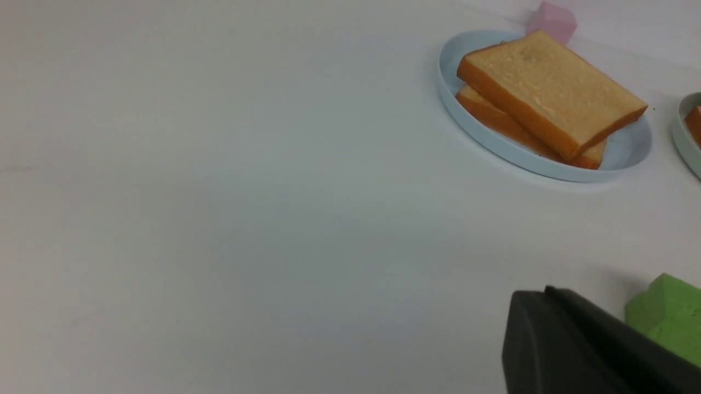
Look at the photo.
Question: what is distance of the green cube at (668,314) to the camera
(in m) Use a full sentence.
Answer: The camera is separated from the green cube at (668,314) by 0.26 meters.

Question: At what distance from the camera does the spot at (166,138) appear? (in m) Use a full sentence.
Answer: The camera is separated from the spot at (166,138) by 0.30 meters.

Question: I'm trying to figure out if the spot at (420,61) or the spot at (312,225) is closer to the camera. Which? Use a full sentence.
Answer: In this photo, of the spot at (420,61) and the spot at (312,225), the one closer to the camera is the spot at (312,225).

Question: Depth-wise, the spot at (119,147) or the spot at (666,115): which comes first? Use a full sentence.
Answer: Out of the spot at (119,147) and the spot at (666,115), closest to the camera is the spot at (119,147).

Question: What's the camera's distance to the spot at (434,328)? (in m) Use a full sentence.
Answer: The camera sees the spot at (434,328) at a depth of 0.26 meters.

Question: I'd like to know the distance between the green cube at (668,314) and the spot at (434,328). (in m) Use a full sentence.
Answer: The vector from the green cube at (668,314) to the spot at (434,328) has a length of 0.12 meters.

Question: What distance is there between the spot at (312,225) and the spot at (166,138)? (in m) Use a full sentence.
Answer: The estimated distance from the spot at (166,138) to the spot at (312,225) is 0.11 meters.

Question: What's the camera's distance to the spot at (408,220)? (in m) Use a full sentence.
Answer: Along the camera's viewing axis, the spot at (408,220) is 0.30 meters out.

